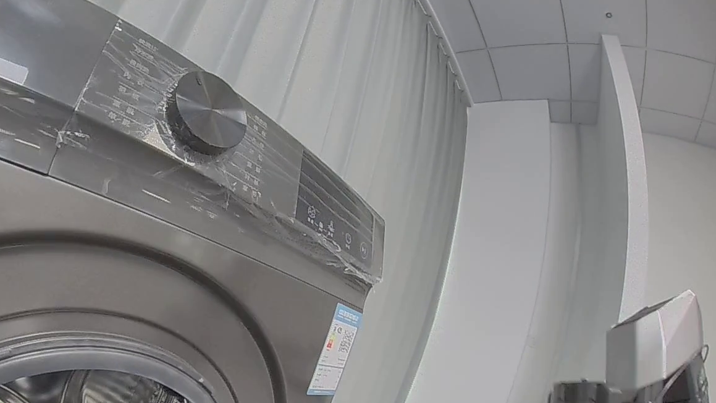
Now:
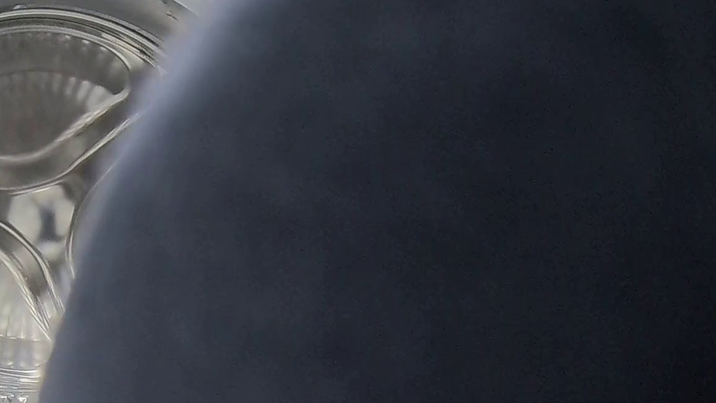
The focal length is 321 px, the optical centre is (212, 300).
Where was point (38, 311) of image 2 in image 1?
out of view
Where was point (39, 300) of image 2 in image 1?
out of view
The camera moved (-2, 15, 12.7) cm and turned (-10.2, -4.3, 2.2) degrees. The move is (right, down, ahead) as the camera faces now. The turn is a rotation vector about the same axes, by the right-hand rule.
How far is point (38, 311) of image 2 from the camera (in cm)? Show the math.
In image 1: out of view, so can't triangulate
Depth by eye ≈ 40.1 cm
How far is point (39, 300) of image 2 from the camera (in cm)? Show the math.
In image 1: out of view, so can't triangulate
Depth by eye ≈ 39.5 cm
